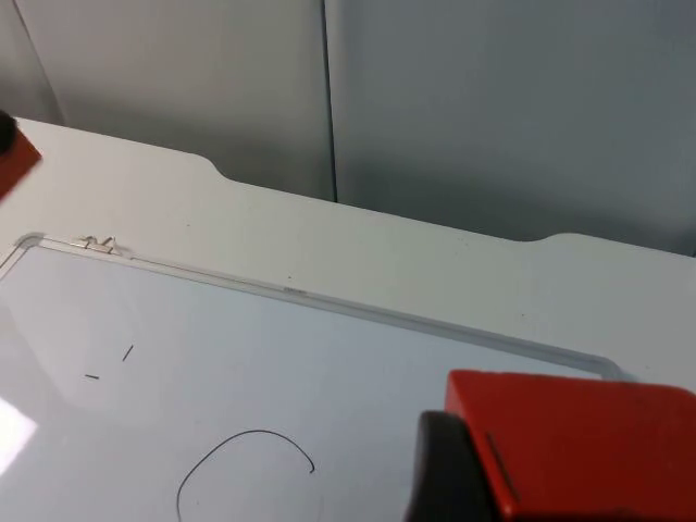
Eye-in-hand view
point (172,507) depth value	493 mm
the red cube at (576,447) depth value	111 mm
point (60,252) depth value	675 mm
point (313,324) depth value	605 mm
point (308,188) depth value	822 mm
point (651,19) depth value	527 mm
